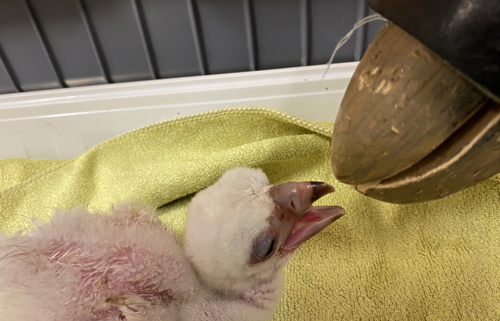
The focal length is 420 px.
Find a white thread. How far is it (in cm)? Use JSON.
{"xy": [350, 34], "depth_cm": 23.0}
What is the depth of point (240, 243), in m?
0.246
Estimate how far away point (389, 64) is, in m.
0.187
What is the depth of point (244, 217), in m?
0.247
